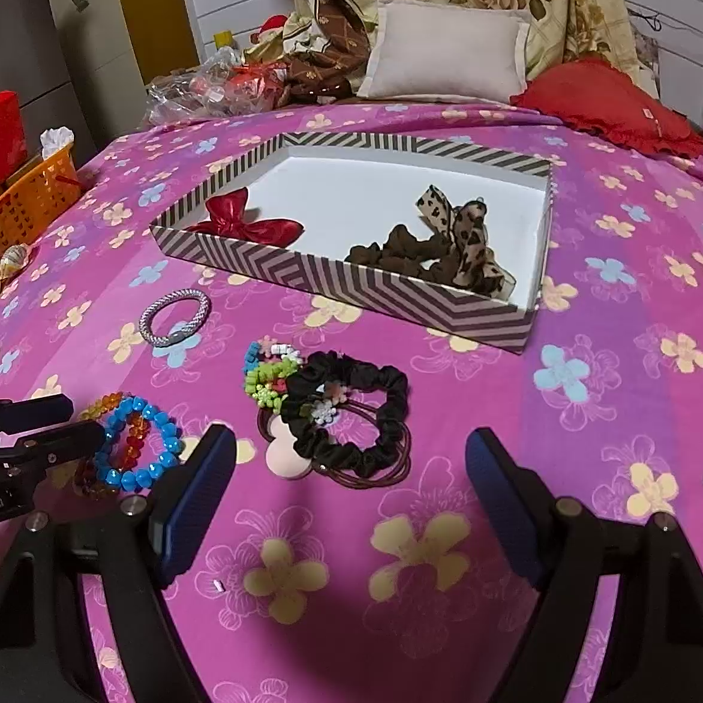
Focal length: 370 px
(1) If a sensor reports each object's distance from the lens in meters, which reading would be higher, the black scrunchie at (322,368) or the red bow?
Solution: the red bow
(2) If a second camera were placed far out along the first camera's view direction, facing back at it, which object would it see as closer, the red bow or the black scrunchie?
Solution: the red bow
